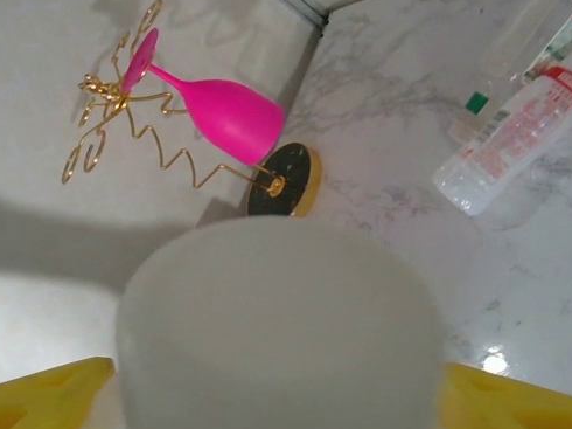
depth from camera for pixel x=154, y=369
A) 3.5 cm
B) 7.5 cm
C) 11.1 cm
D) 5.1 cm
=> B
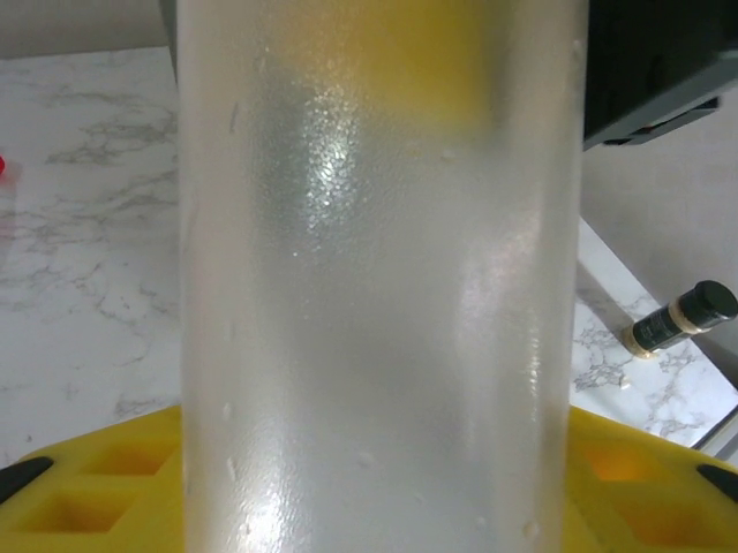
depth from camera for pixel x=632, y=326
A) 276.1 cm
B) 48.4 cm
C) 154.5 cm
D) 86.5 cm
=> B
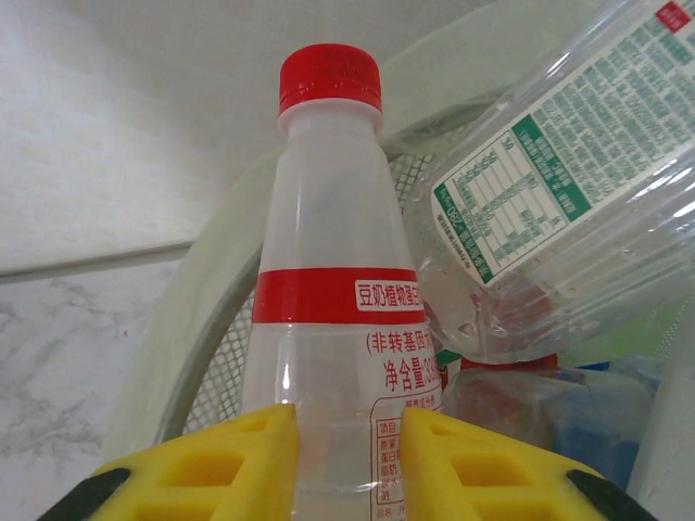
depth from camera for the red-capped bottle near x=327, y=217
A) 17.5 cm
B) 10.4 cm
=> B
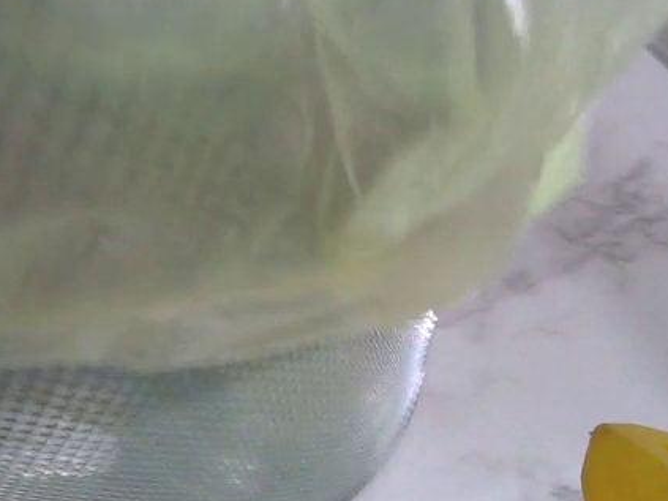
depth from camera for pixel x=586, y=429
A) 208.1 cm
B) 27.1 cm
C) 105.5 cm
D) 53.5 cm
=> B
